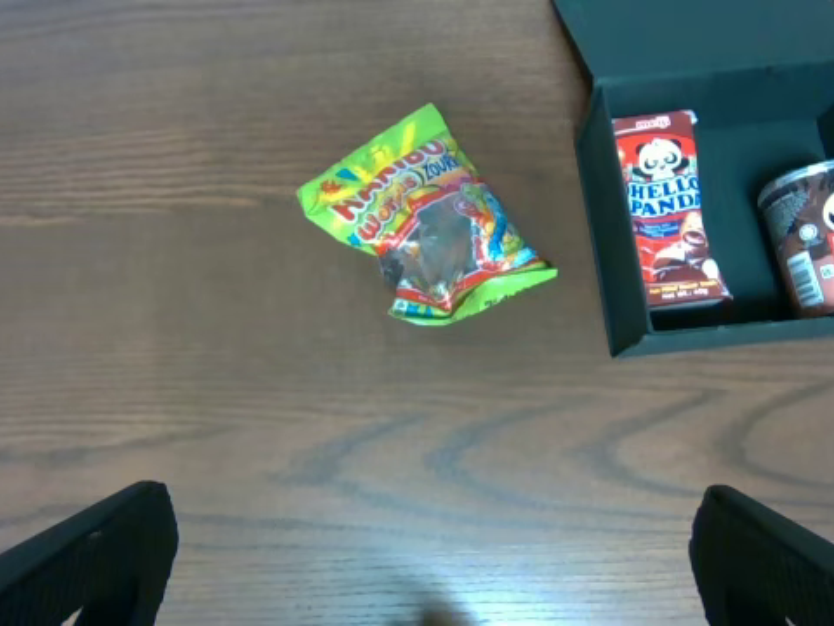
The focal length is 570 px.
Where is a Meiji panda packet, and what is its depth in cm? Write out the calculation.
Location: (657, 153)
Edge pixels: (652, 115), (690, 305)
Apparent span = √((690 - 652)² + (305 - 115)²) = 194 px
True span ≈ 13.9 cm
Distance = focal length × true span / apparent span = 570 × 13.9 / 194 = 40.8 cm
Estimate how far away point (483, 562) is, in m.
0.396
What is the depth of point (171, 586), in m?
0.405
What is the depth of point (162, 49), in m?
0.514
